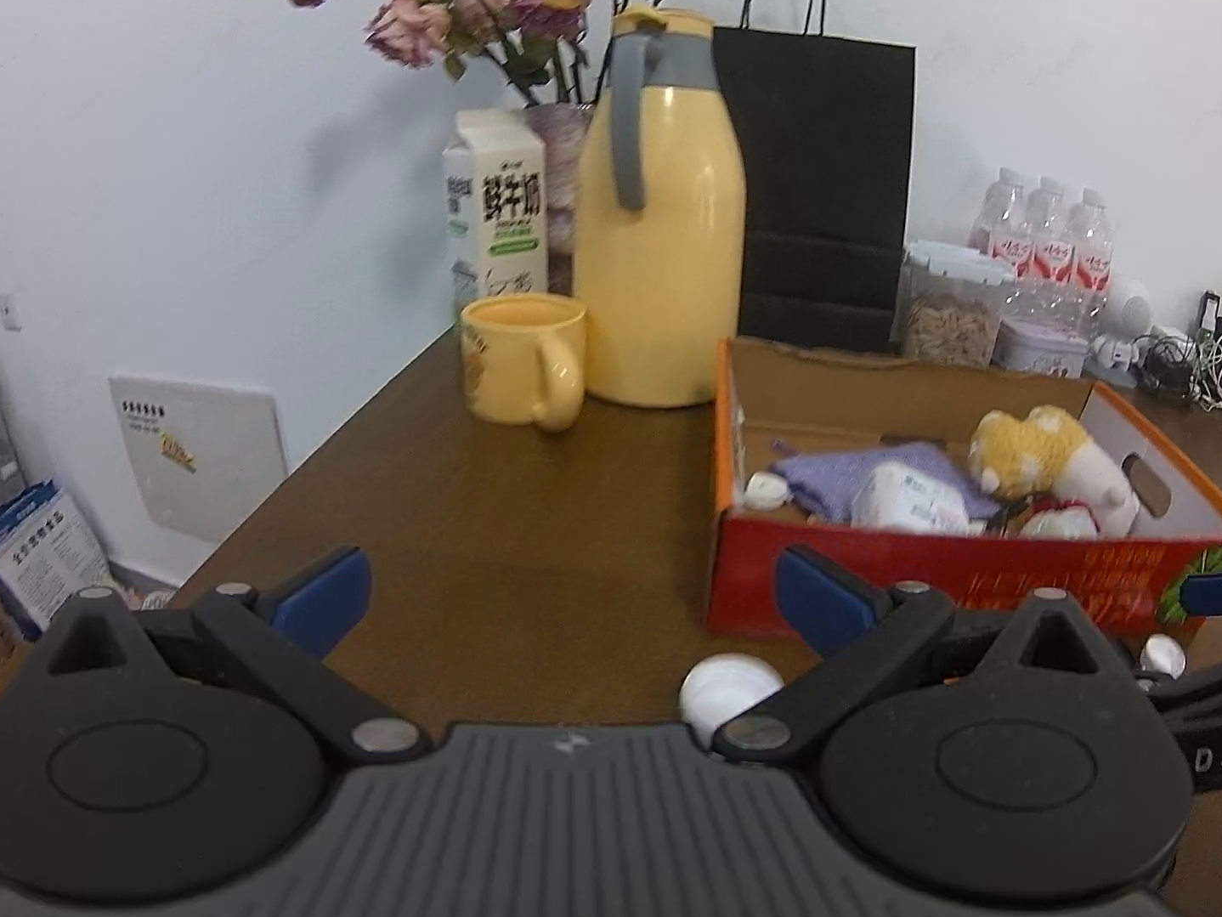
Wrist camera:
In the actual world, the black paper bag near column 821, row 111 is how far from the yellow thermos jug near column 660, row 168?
Best guess: 21.6 cm.
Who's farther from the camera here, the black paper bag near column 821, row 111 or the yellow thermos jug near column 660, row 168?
It would be the black paper bag.
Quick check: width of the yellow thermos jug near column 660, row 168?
13.2 cm wide.
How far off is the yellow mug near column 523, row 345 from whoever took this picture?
About 45.0 cm.
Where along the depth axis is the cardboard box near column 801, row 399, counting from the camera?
Around 45.3 cm.
